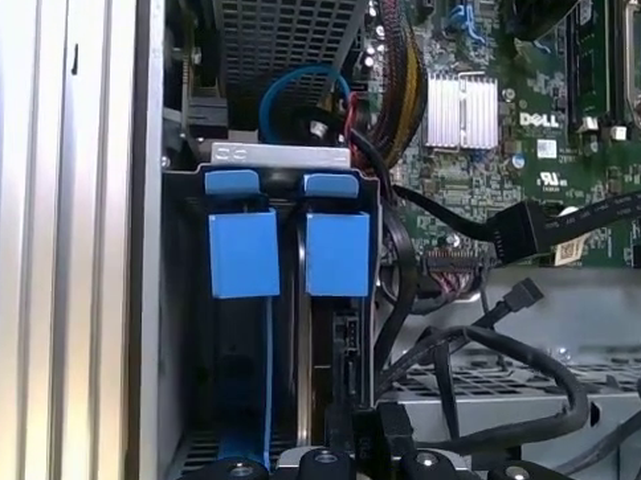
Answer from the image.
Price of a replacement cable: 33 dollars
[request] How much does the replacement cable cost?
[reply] The replacement cable costs 33 dollars.
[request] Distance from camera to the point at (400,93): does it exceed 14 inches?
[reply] No.
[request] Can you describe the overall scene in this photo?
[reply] The photo looks down into an open desktop computer case. A dark drive bay with blue plastic parts sits near the middle, with a green circuit board at the upper right and loose cables running across the right side. Part of a gripper shows along the bottom edge.
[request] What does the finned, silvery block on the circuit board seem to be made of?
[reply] It seems to be made of metal.
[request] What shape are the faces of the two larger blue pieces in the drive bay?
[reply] Roughly rectangular
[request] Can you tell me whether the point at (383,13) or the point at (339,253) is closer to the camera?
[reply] The point at (339,253) is in front.
